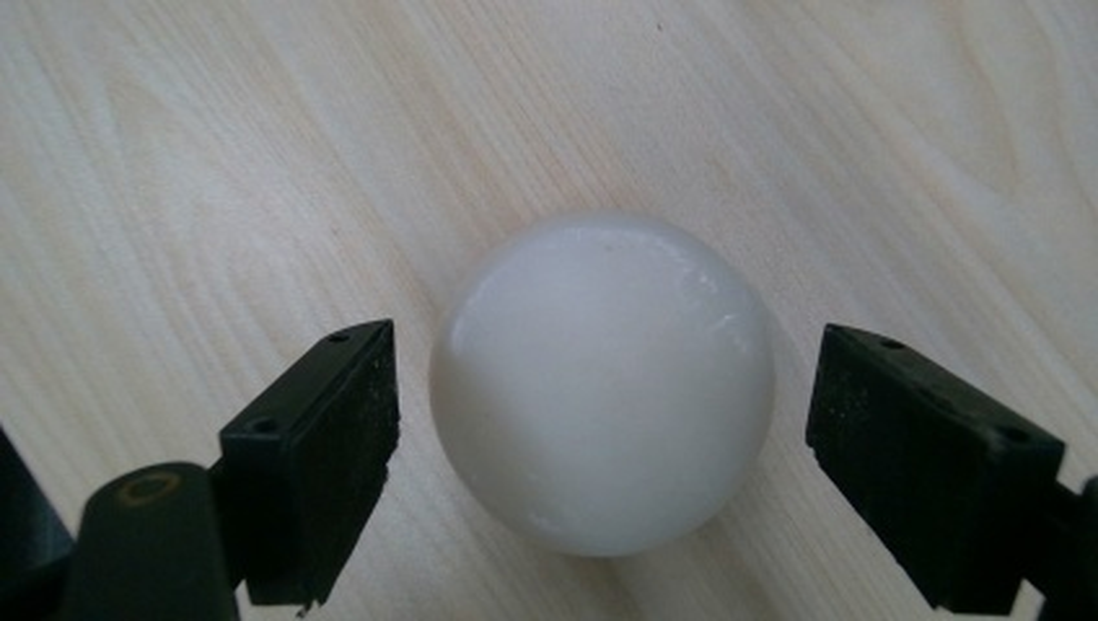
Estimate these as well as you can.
The white ball has a depth from the camera of 3.9 inches.
A gripper closing on the white ball needs an opening of about 2.4 inches.
